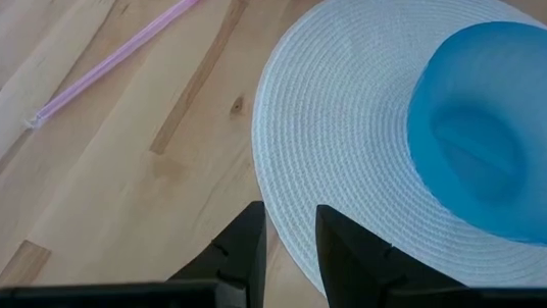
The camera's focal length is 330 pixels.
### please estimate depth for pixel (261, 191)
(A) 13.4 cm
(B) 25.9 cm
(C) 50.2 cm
B

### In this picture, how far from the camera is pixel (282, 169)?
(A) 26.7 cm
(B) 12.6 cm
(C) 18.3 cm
A

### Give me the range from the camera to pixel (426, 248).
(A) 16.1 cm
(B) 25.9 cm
B

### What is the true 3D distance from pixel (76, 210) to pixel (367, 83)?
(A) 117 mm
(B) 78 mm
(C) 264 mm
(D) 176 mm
C

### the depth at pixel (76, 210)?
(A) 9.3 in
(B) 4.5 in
A

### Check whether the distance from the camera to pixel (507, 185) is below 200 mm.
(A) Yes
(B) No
B

